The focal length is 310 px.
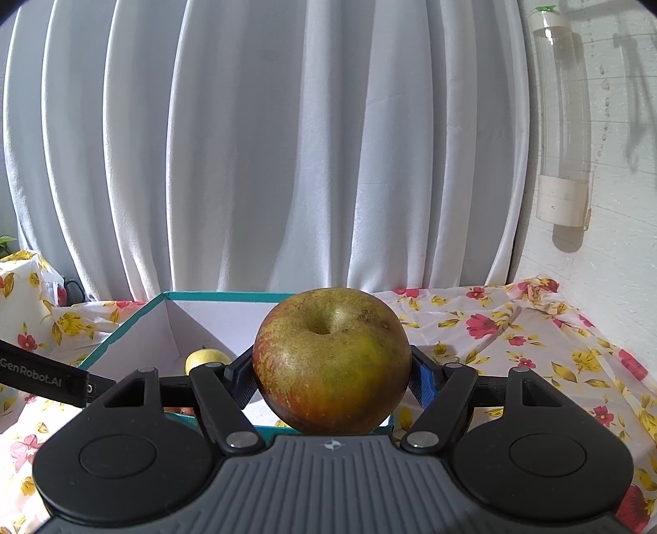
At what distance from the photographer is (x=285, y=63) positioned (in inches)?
16.84

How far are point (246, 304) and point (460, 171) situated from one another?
0.444 m

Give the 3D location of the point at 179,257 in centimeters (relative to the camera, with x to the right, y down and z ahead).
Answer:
(-27.8, -3.5, 50.8)

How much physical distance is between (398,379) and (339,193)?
467 mm

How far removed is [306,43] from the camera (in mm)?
414

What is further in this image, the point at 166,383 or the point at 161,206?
the point at 161,206

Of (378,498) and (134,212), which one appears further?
(134,212)

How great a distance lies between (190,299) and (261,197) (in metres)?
0.228

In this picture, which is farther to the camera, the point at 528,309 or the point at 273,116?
the point at 528,309

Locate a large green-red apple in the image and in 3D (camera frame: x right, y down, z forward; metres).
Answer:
[331, 362], at (0.000, 0.027, 0.096)

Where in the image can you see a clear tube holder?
(565,123)

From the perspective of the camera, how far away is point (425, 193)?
1.730 feet

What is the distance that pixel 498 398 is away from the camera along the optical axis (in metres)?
0.080

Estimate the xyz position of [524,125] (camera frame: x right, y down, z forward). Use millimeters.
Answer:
(387, -304, 473)

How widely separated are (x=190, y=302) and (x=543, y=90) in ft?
2.357

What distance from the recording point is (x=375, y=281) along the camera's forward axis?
0.601 meters

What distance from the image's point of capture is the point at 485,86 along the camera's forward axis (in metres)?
0.472

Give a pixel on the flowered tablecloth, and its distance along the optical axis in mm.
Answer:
(513, 341), 435 mm

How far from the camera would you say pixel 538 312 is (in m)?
0.508

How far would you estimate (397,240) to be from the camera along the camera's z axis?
566mm
